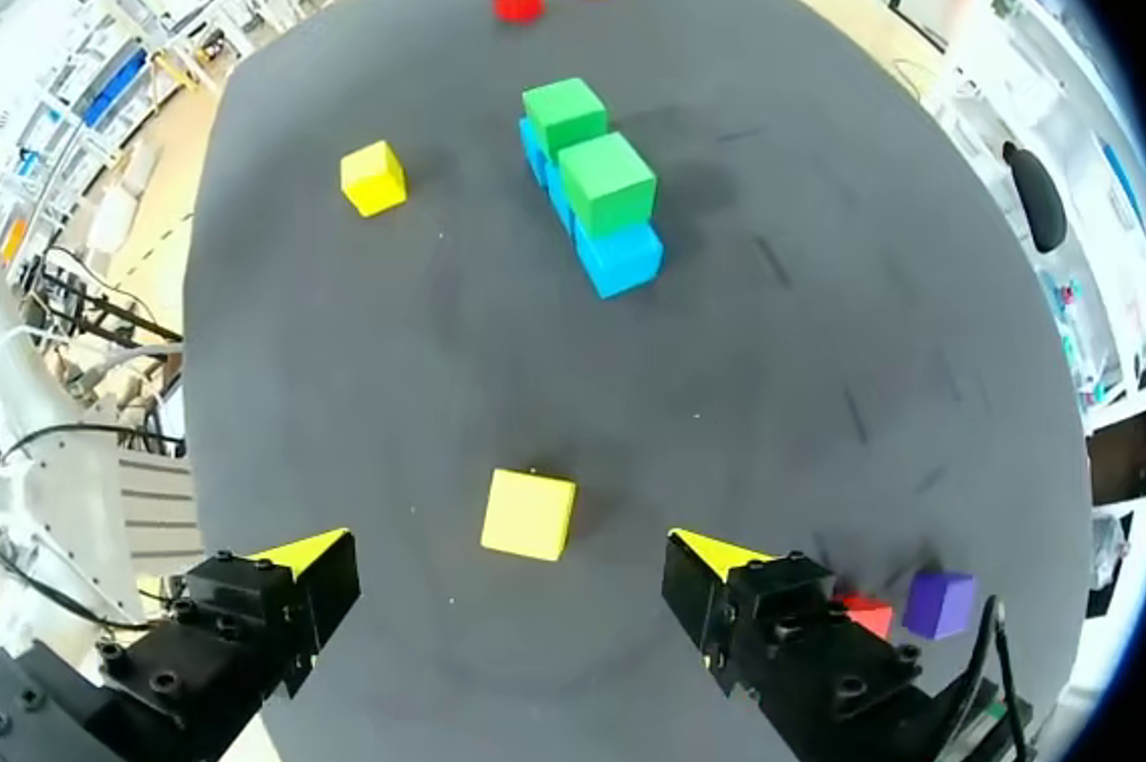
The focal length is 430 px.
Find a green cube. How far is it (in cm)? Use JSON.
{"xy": [608, 180], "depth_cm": 14.7}
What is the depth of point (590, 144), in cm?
15.2
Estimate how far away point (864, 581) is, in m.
0.141
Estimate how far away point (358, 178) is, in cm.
21.1
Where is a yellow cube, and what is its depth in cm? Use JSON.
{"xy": [527, 511], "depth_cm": 15.3}
